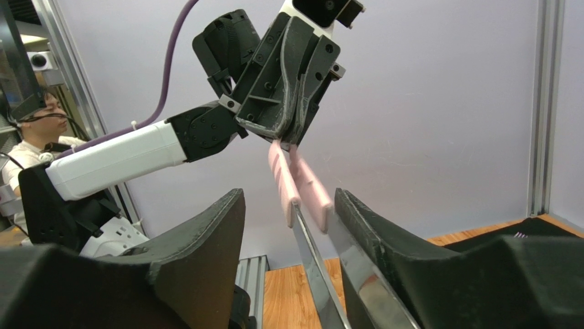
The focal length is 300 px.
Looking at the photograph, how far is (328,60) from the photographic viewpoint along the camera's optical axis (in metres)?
0.243

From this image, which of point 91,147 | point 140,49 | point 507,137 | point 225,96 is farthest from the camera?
point 507,137

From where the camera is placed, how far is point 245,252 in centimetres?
78.8

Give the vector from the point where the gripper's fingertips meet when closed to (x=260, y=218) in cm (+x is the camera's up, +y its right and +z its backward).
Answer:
(-12.5, -7.0, -60.9)

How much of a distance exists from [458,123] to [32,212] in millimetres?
820

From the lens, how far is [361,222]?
97mm

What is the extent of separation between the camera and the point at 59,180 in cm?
36.3

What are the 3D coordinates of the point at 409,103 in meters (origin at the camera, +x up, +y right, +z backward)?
(0.141, 0.282, -0.684)

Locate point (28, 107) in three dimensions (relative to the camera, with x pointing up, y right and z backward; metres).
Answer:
(0.102, -0.471, -0.529)

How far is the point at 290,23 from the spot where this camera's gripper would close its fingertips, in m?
0.154

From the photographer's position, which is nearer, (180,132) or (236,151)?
(180,132)

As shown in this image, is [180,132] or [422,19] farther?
[422,19]

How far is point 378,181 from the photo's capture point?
0.737 meters

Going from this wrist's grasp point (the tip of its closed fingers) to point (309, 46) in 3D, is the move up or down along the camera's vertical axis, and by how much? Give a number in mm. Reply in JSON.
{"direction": "up", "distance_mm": 113}

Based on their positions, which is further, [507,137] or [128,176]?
[507,137]

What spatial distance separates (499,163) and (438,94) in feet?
0.818

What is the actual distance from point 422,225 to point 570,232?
293mm

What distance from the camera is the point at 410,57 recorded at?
25.74 inches

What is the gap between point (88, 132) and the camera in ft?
2.155

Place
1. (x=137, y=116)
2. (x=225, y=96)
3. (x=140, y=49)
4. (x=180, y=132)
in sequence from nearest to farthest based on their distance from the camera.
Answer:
(x=225, y=96), (x=180, y=132), (x=140, y=49), (x=137, y=116)

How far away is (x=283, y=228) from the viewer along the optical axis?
2.516 ft

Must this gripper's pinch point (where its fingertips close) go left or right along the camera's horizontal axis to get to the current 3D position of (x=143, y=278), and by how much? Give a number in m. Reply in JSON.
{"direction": "left", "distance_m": 0.023}

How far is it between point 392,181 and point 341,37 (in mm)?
366

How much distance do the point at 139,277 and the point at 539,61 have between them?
89.0 centimetres

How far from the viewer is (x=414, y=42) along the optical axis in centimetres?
64.4

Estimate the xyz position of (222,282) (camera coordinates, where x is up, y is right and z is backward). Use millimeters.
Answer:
(-40, -22, -99)

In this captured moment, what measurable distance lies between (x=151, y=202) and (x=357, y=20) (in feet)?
2.115
